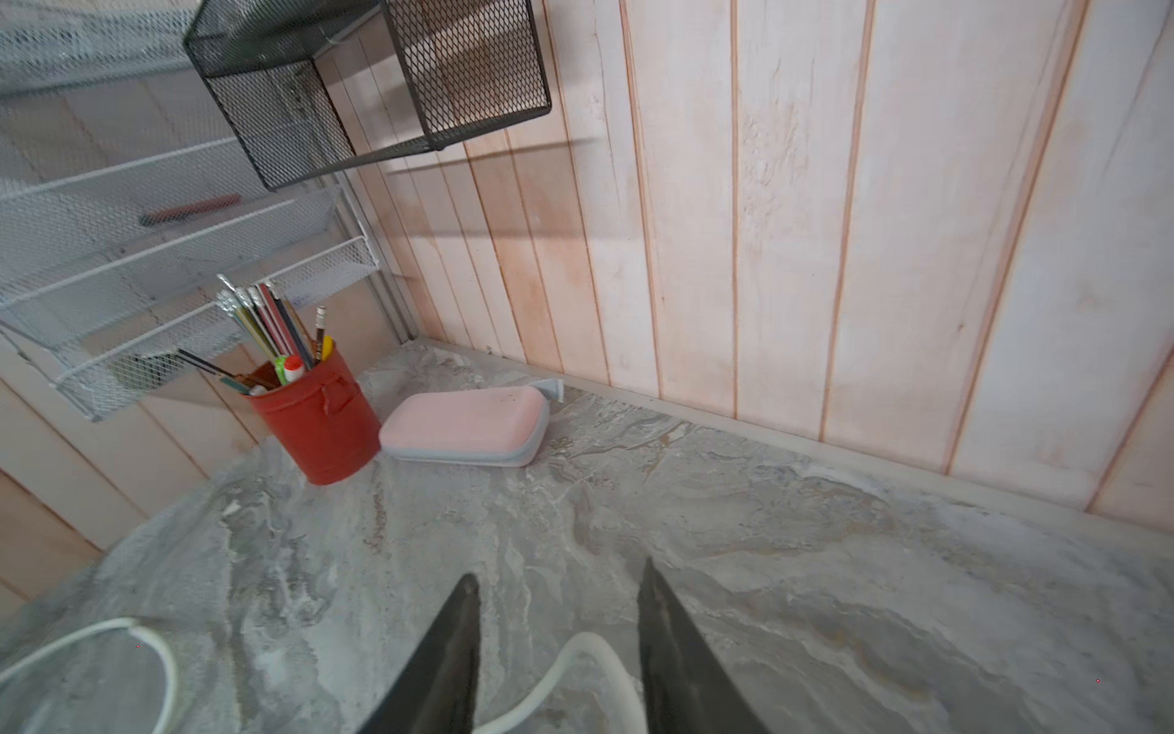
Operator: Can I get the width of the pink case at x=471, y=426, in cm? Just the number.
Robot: 7
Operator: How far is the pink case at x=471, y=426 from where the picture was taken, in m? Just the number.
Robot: 0.39
